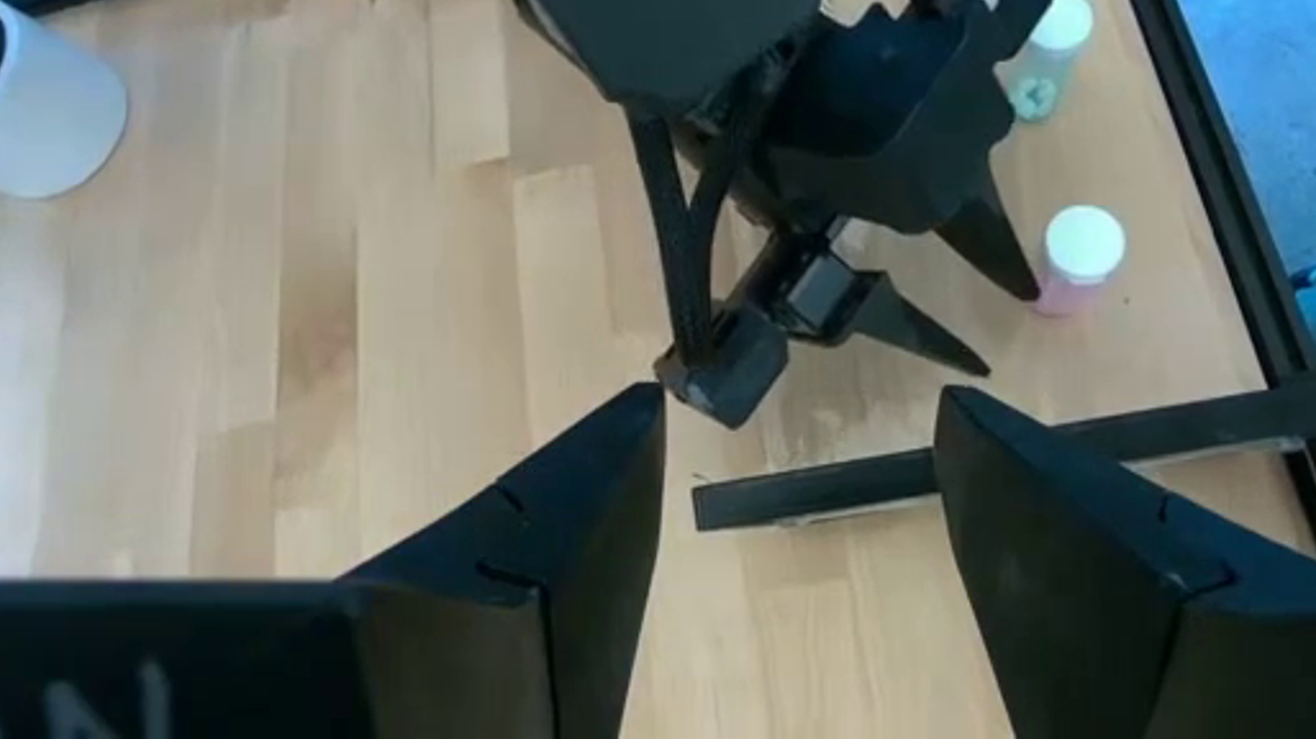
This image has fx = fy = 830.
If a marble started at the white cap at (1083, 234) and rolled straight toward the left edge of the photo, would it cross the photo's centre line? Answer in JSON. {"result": "yes"}
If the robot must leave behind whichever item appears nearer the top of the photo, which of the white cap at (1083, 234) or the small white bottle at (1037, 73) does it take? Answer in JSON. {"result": "the white cap"}
